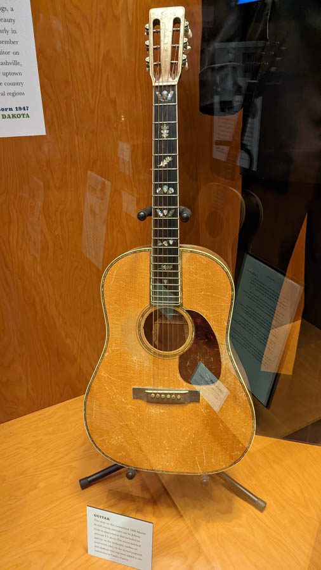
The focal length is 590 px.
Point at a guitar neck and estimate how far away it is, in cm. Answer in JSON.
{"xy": [164, 199], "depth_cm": 124.1}
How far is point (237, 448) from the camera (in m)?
1.29
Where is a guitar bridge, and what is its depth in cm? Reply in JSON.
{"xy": [165, 395], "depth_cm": 130.6}
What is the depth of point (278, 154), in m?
1.36
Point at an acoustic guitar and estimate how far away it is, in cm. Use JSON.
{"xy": [169, 320], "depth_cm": 130.8}
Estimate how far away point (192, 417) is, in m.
1.30
